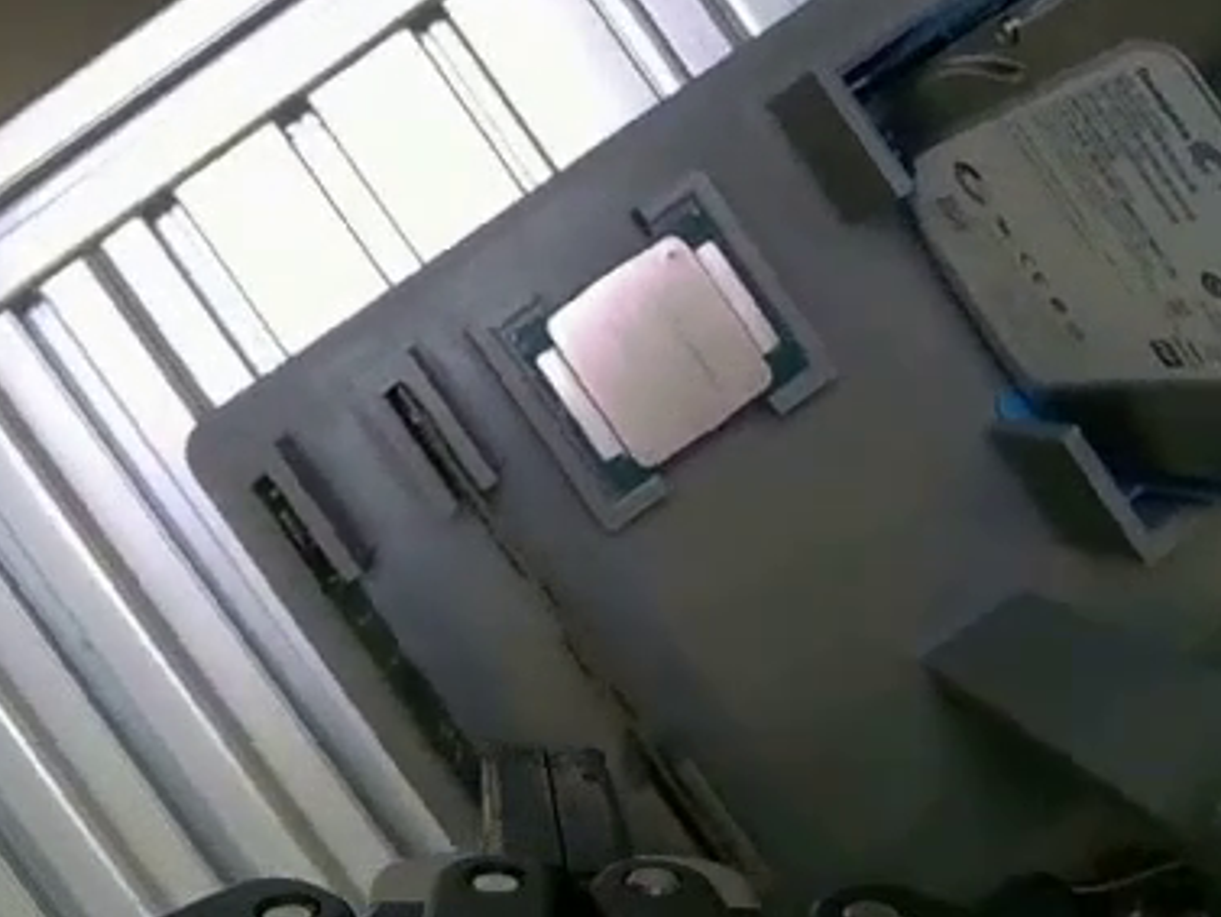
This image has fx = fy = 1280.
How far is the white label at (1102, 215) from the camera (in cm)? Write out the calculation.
Physical span: about 6.1 cm
Opposite edges: (1032, 92), (1199, 385)
Span in the image = sqrt((1199 - 1032)^2 + (385 - 92)^2) = 337 px
Depth = focal length * physical span / span in the image = 1280 * 6.1 / 337 = 23.2 cm
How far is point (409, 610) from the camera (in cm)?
30.3
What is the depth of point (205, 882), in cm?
31.3
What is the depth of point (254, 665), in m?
0.312
